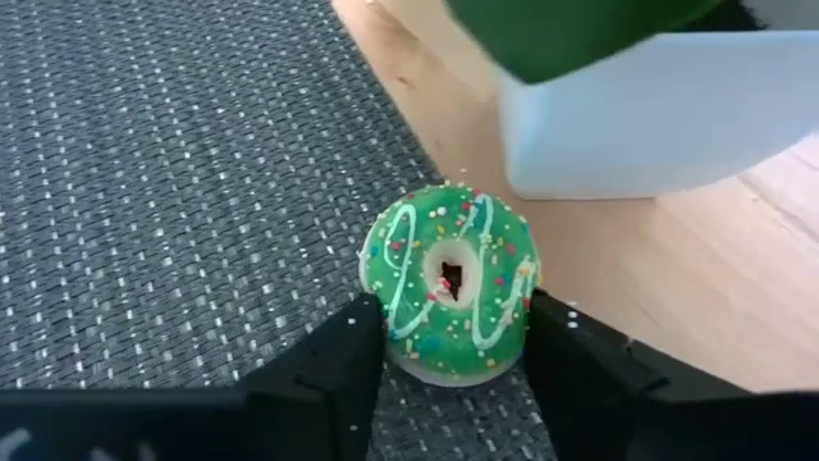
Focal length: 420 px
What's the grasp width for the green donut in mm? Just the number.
38
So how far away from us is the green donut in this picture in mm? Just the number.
91
